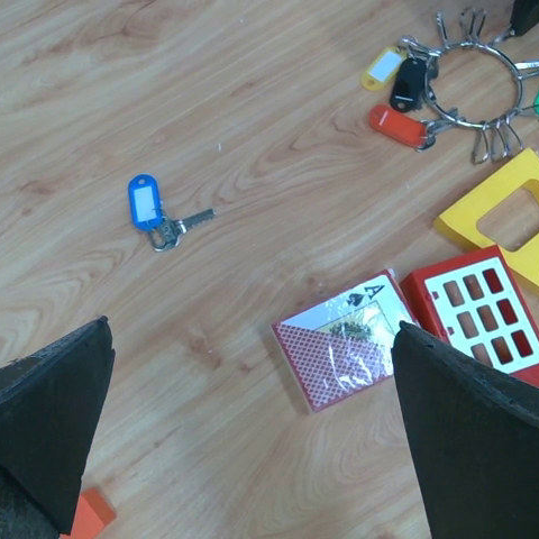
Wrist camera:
Operator: If the yellow-tagged key at (382, 70) were picked up and set down at the blue-tagged key at (144, 188), which way would it have moved across the image: left or right?
Robot: Left.
Operator: Would the small orange block at (94, 511) be to the left of the fingers in this picture? Answer yes or no.
Robot: Yes.
Operator: Suppose the gripper extends 200 millimeters forward. Do the fingertips end up short of the point level with the yellow-tagged key at (382, 70)? Answer yes or no.
Robot: Yes.
